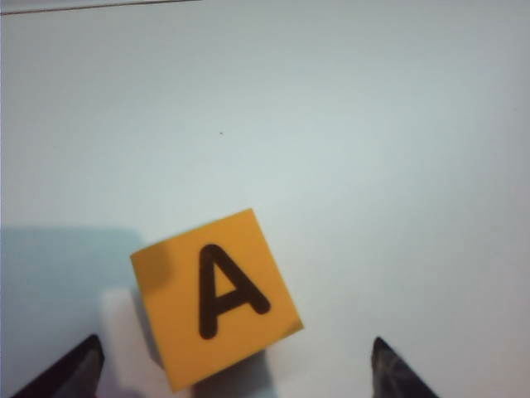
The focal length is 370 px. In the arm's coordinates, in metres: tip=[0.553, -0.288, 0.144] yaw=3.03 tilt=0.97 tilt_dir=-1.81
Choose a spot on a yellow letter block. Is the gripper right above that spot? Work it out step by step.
Yellow letter block: pixel (216, 298)
Where the gripper would land: (223, 359)
Offset right in the picture ≈ -0.004 m
Offset up in the picture ≈ 0.020 m
Picture right, in the arm's axes = (cos(yaw), sin(yaw)) = (cos(3.03), sin(3.03)) = (-0.994, 0.111)
Picture up, in the arm's axes = (-sin(yaw), cos(yaw)) = (-0.111, -0.994)
Move = offset right × picture right + offset up × picture up = -0.004 × (-0.994, 0.111) + 0.020 × (-0.111, -0.994) = (0.002, -0.020) m
New position = tip + move = (0.553, -0.288) + (0.002, -0.020) = (0.555, -0.308) m
Distance to move = √(0.002² + (-0.020)²) = 0.02010 m
Lined up (within 0.02 m)? 0.02010 ≥ 0.02, so no
